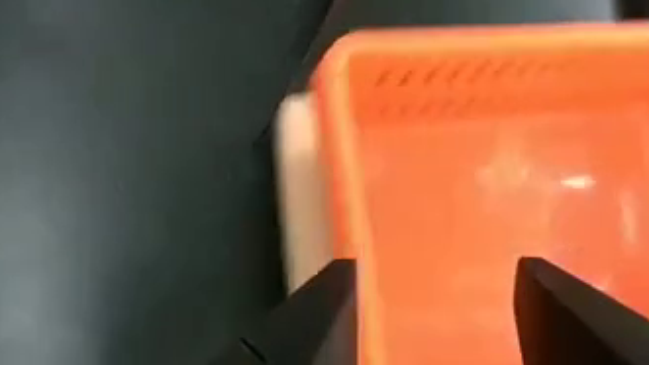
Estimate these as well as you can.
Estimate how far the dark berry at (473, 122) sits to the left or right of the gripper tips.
can't see any dark berry
Project the fingertip-to-orange basket at (583, 236) vector onto the approach axis: how long is it?
5.0 inches
